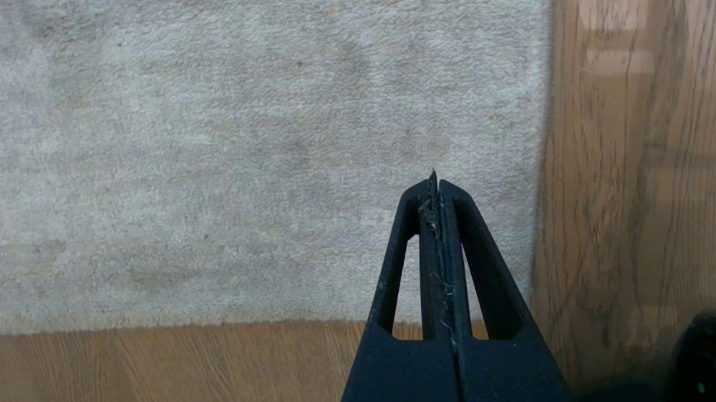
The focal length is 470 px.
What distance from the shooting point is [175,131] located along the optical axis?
0.467m

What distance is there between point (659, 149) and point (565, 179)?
9.2cm

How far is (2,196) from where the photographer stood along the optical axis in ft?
1.730

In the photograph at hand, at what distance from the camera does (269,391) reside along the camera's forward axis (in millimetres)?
584

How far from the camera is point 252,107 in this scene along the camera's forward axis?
44.9 cm

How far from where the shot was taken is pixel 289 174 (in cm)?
46.8

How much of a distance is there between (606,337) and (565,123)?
26.1 cm

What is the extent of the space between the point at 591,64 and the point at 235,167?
0.348 meters

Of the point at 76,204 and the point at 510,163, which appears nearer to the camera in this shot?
the point at 510,163

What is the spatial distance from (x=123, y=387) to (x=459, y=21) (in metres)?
0.600

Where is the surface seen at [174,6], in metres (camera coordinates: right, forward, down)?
(-0.159, 0.425, -0.170)

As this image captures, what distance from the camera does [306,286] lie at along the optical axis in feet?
1.673

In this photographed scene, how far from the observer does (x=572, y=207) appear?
458 mm

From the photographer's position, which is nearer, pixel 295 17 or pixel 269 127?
pixel 295 17

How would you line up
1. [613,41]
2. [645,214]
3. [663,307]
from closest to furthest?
[613,41] → [645,214] → [663,307]

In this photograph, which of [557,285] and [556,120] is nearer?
[556,120]

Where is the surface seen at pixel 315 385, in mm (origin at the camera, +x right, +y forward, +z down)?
(-52, 573, 230)

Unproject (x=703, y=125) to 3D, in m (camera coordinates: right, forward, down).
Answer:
(0.326, 0.414, -0.072)

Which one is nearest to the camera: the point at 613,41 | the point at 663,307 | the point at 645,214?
the point at 613,41

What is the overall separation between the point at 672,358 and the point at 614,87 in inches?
13.06

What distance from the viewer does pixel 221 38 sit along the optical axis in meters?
0.431

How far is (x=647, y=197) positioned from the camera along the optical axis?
0.445m

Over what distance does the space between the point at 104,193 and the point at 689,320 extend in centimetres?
65.1
